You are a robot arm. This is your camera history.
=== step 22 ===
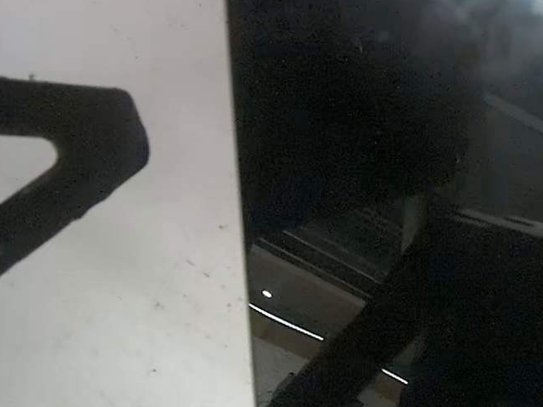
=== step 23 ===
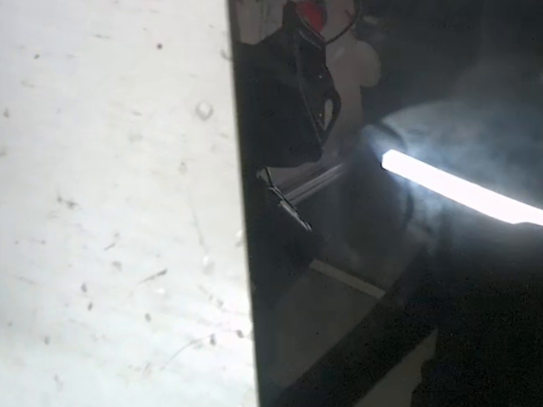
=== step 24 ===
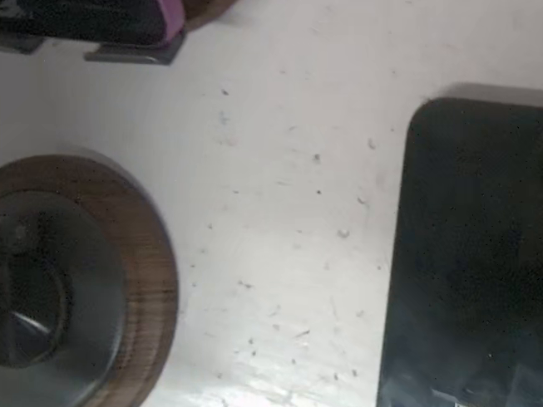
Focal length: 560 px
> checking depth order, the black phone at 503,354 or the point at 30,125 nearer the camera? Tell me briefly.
The black phone at 503,354 is closest.
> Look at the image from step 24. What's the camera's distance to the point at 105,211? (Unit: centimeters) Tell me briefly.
Roughly 22.2 cm.
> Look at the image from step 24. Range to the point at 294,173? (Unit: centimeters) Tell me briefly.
Around 19.8 cm.
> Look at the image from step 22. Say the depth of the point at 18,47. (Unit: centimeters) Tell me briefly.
29.1 cm from the camera.
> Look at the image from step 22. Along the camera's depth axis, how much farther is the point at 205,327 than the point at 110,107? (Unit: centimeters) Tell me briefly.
9.4 cm.
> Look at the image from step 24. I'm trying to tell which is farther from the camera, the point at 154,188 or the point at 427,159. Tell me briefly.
It would be the point at 154,188.
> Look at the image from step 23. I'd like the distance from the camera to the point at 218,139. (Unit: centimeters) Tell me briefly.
Roughly 12.0 cm.
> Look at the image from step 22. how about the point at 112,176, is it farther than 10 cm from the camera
Yes.
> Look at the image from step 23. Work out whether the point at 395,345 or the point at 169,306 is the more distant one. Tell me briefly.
The point at 169,306 is farther.
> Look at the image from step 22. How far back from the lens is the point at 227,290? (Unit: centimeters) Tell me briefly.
Somewhere near 22.1 cm.
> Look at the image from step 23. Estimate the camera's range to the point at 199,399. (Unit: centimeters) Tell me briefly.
Close to 13.2 cm.
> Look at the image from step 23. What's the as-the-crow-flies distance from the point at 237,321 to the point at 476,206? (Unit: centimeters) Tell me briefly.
approx 6.9 cm
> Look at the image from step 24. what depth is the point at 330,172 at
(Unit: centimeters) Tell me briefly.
19.3 cm or so.
